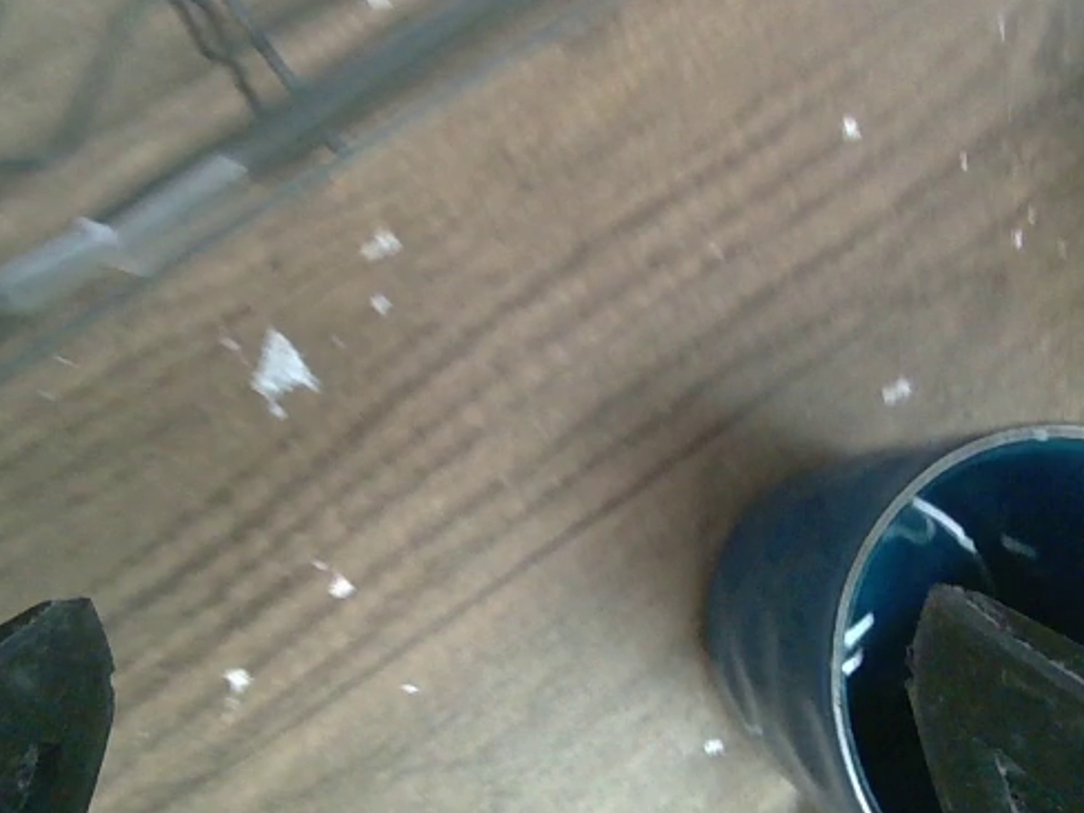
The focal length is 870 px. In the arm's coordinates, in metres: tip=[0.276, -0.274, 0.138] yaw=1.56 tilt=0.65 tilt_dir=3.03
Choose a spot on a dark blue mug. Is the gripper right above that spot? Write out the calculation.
Dark blue mug: at (1076, 523)
Where the gripper would land: (472, 574)
Offset right in the picture: about 0.133 m
Offset up in the picture: about 0.010 m
Picture right, in the arm's axes = (cos(yaw), sin(yaw)) = (cos(1.56), sin(1.56)) = (0.011, 1.000)
Picture up, in the arm's axes = (-sin(yaw), cos(yaw)) = (-1.000, 0.011)
Move = offset right * picture right + offset up * picture up = 0.133 * (0.011, 1.000) + 0.010 * (-1.000, 0.011) = (-0.009, 0.133) m
Target = tip + move = (0.276, -0.274) + (-0.009, 0.133) = (0.267, -0.141) m
Distance to move = sqrt((-0.009)^2 + 0.133^2) = 0.133 m
Lined up (within 0.02 m)? 0.133 >= 0.02, so no
